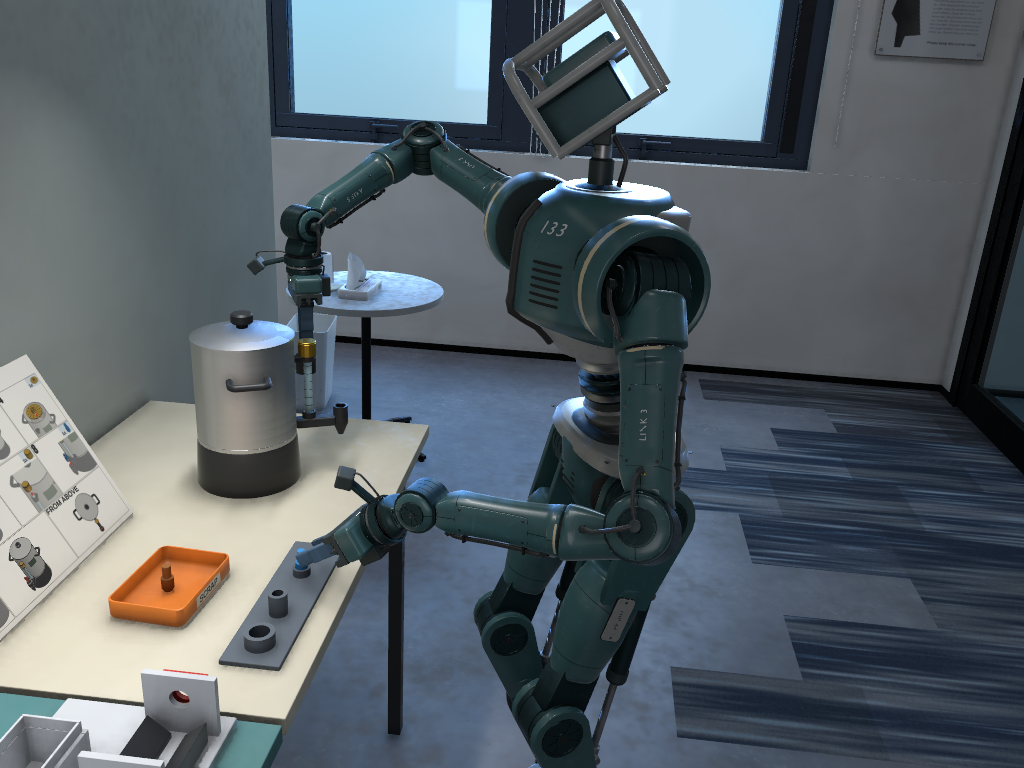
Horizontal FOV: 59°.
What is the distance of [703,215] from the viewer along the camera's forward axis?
444.3cm

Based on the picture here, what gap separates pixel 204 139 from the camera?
212.4 cm

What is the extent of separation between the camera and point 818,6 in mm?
4139

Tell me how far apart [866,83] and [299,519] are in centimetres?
369.1

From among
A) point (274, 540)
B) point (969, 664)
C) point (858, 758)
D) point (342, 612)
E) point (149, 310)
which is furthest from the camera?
point (969, 664)

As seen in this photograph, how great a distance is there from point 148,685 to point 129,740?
5.9cm

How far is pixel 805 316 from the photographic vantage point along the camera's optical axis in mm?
4562

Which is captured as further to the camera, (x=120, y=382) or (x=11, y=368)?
(x=120, y=382)

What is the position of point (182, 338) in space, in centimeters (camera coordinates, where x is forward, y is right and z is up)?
(209.7, -76.5, 10.6)

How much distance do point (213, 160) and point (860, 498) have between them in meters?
2.582

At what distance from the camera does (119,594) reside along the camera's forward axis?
4.075 feet

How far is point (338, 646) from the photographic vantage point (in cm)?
243.1

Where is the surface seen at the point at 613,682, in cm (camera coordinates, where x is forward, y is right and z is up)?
(152.8, 17.2, -50.5)

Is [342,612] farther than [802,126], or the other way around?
[802,126]

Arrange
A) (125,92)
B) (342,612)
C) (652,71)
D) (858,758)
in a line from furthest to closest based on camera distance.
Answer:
(858,758) → (125,92) → (342,612) → (652,71)

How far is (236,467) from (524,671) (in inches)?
26.89

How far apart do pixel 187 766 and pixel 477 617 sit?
0.861 m

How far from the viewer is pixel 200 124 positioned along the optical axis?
2.096m

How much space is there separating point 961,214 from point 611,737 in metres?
3.322

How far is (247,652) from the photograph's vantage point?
45.65 inches

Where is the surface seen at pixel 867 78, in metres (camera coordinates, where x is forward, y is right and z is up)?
(4.156, 1.635, 1.405)

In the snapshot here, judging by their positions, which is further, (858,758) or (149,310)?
(858,758)

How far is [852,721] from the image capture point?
225.7cm
